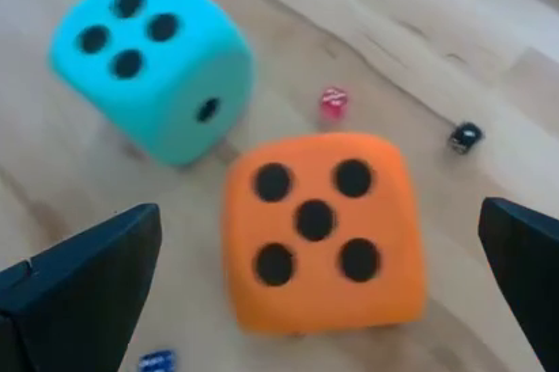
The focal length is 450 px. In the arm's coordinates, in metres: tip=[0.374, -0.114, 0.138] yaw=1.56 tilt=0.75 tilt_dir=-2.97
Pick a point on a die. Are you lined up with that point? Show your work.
Die: at (318, 232)
Spot straight below the gripper: (345, 262)
Gap right in the image ≈ -0.010 m
Gap up in the image ≈ 0.012 m
Image right, in the arm's axes = (cos(yaw), sin(yaw)) = (cos(1.56), sin(1.56)) = (0.011, 1.000)
Image up, in the arm's axes = (-sin(yaw), cos(yaw)) = (-1.000, 0.011)
Move = gap right * image right + gap up * image up = -0.010 * (0.011, 1.000) + 0.012 * (-1.000, 0.011) = (-0.012, -0.010) m
New position = tip + move = (0.374, -0.114) + (-0.012, -0.010) = (0.362, -0.124) m
Distance to move = sqrt((-0.012)^2 + (-0.010)^2) = 0.016 m
Lined up (within 0.02 m)? 0.016 < 0.02, so yes
